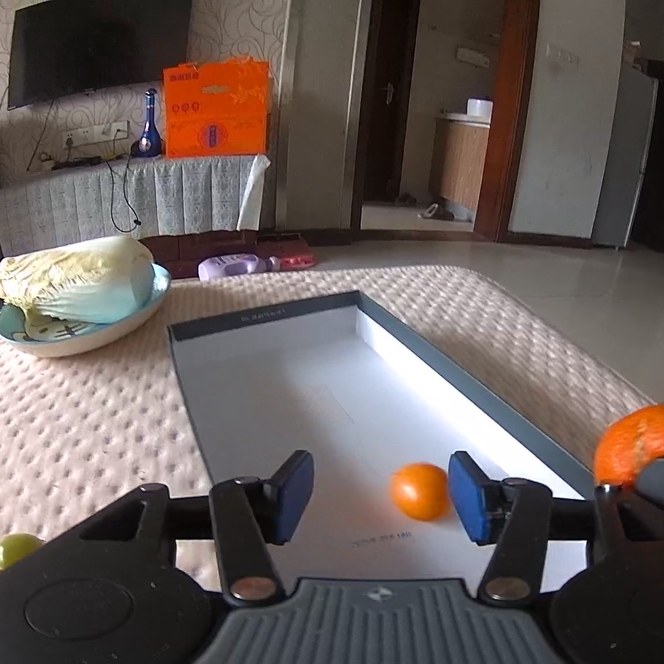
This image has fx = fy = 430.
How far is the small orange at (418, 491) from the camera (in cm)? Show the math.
Actual size ≈ 3.3 cm
Edge pixels: (415, 462), (422, 521)
Size in pixels = √((422 - 415)² + (521 - 462)²) = 59 px
Depth = focal length × actual size / size in pixels = 430 × 3.3 / 59 = 24.1 cm
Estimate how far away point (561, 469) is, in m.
0.22
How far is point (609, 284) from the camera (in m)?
2.28
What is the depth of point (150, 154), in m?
1.49
